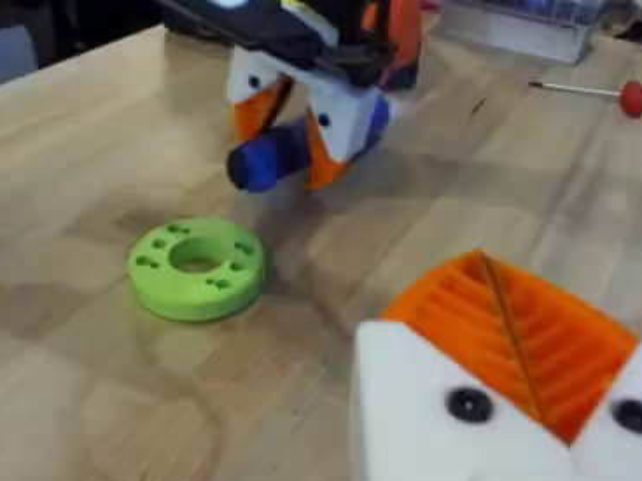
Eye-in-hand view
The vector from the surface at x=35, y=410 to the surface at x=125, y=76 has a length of 44 centimeters.
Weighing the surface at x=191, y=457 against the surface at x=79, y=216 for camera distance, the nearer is the surface at x=191, y=457.
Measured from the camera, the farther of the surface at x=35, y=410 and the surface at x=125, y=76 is the surface at x=125, y=76.
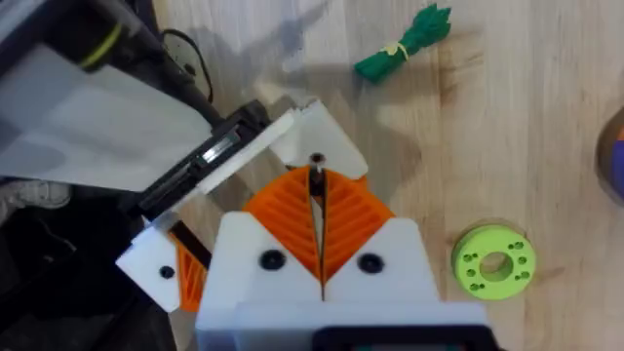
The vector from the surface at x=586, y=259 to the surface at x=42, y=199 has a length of 164 centimeters.
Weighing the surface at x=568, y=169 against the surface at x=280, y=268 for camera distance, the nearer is the surface at x=280, y=268.
